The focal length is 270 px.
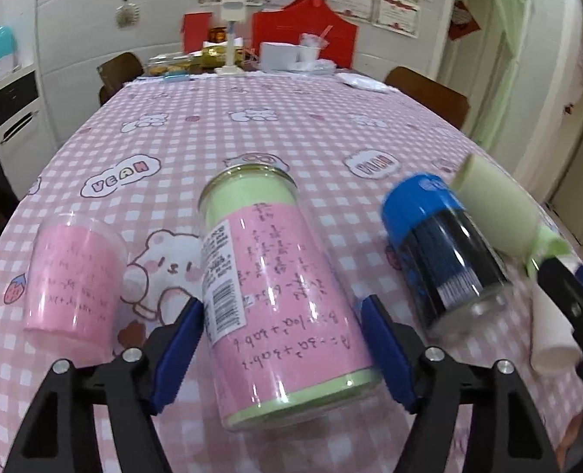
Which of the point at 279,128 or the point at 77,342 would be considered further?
the point at 279,128

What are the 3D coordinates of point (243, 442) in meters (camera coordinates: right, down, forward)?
(-0.023, 0.105, 0.105)

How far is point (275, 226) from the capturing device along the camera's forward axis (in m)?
0.11

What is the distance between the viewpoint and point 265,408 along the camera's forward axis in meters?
0.07

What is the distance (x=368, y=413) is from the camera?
0.400ft

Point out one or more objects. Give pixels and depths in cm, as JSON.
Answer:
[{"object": "pink checked tablecloth", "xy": [236, 133], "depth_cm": 33.8}, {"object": "small pink cup", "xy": [72, 275], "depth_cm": 10.0}]

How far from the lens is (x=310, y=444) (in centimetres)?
10.8

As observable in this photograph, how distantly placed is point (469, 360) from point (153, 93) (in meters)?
0.67

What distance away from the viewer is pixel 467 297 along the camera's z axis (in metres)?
0.12

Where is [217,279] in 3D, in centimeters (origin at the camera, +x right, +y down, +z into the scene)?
(-3.0, 1.7, 10.4)

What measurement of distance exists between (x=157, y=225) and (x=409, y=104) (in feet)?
2.36

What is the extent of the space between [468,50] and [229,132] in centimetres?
234.2

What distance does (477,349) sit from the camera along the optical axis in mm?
153

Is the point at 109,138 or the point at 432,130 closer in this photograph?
the point at 109,138

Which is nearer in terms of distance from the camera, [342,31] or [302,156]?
[302,156]

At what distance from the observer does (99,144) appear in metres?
0.29

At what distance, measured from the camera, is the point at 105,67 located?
0.49 metres

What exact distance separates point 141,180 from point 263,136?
6.60 inches
